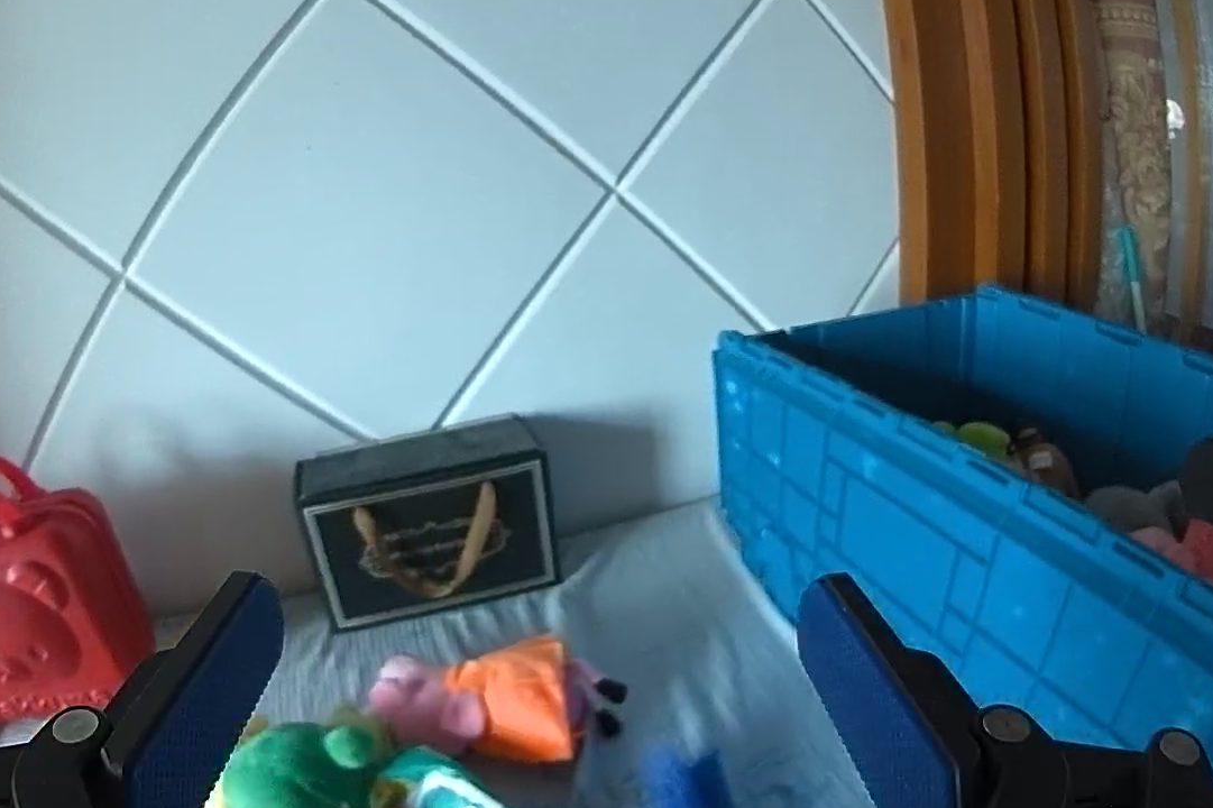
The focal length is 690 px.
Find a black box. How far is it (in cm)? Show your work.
Position in the image: (428, 521)
Endpoints: (310, 548), (549, 495)
Apparent size = sqrt((549 - 310)**2 + (548 - 495)**2) = 245 px
Physical size ~ 27.2 cm
Distance = focal length * physical size / apparent size = 690 * 27.2 / 245 = 76.6 cm
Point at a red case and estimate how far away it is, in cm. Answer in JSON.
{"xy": [16, 602], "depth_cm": 51.6}
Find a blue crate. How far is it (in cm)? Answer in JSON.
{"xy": [1050, 612], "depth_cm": 28.3}
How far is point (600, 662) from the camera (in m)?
0.667
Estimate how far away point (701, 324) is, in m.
0.919
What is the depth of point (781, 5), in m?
0.819
